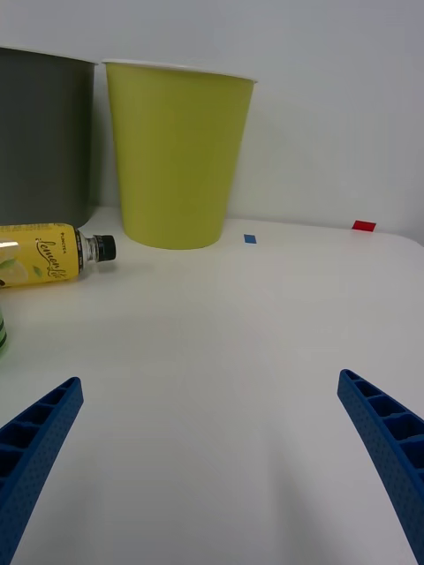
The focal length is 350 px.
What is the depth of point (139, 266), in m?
0.448
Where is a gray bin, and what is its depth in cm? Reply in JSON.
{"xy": [44, 132], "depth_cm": 42.9}
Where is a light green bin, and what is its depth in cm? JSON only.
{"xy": [176, 149], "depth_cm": 42.8}
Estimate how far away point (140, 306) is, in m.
0.368
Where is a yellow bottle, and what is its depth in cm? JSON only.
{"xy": [44, 255], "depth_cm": 35.6}
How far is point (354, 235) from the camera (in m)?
0.656
